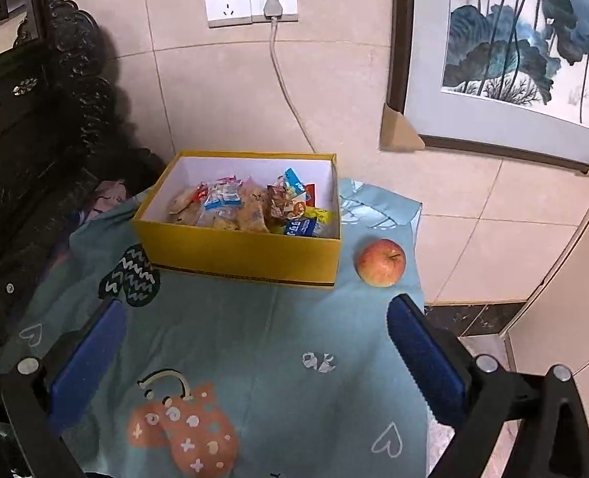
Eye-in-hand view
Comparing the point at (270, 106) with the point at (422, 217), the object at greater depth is the point at (422, 217).
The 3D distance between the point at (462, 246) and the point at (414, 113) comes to 0.473 metres.
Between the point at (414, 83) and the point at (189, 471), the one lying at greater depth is the point at (414, 83).
